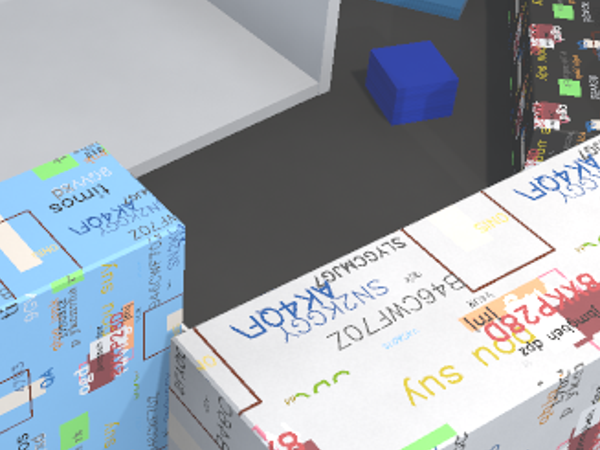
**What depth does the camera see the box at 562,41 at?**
In camera coordinates, the box at 562,41 has a depth of 61.3 cm.

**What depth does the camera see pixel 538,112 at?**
In camera coordinates, pixel 538,112 has a depth of 57.1 cm.

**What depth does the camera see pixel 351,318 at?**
In camera coordinates, pixel 351,318 has a depth of 33.0 cm.

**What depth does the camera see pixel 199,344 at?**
In camera coordinates, pixel 199,344 has a depth of 31.9 cm.

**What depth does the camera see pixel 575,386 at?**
In camera coordinates, pixel 575,386 has a depth of 33.0 cm.

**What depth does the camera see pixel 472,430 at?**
In camera coordinates, pixel 472,430 has a depth of 30.8 cm.

